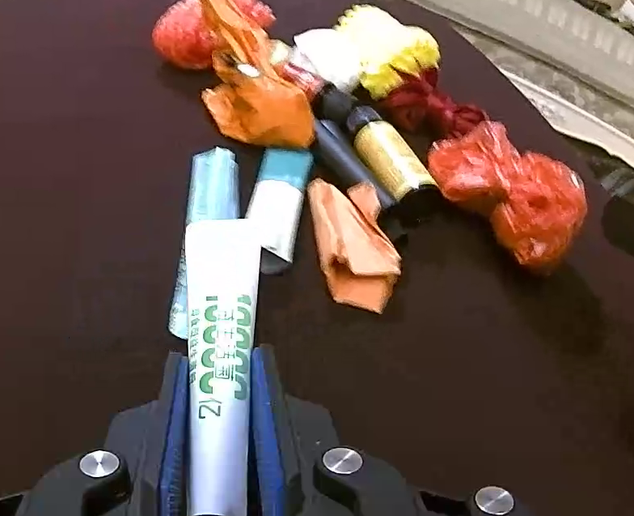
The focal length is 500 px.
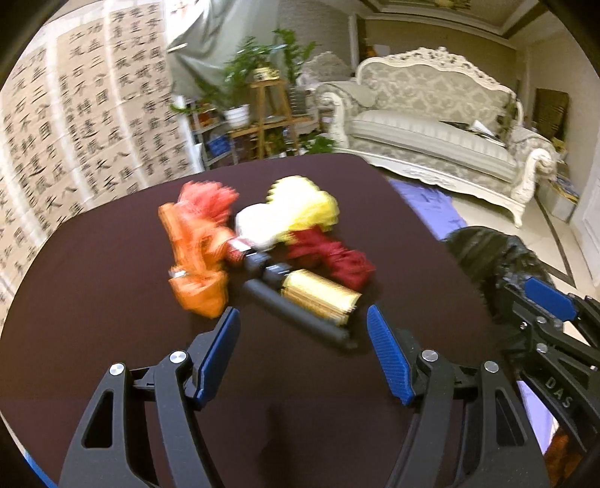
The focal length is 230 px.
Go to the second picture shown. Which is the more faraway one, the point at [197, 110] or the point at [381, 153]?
point at [381, 153]
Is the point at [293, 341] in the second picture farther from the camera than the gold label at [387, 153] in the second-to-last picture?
no
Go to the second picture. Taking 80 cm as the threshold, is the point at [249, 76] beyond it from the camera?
yes
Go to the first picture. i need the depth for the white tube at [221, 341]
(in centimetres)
12.1
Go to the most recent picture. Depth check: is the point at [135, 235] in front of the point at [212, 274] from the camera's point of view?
no
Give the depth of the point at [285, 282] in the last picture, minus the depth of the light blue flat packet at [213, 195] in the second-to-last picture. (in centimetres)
-3.1
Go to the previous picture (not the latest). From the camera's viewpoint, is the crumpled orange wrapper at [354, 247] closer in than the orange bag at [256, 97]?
yes
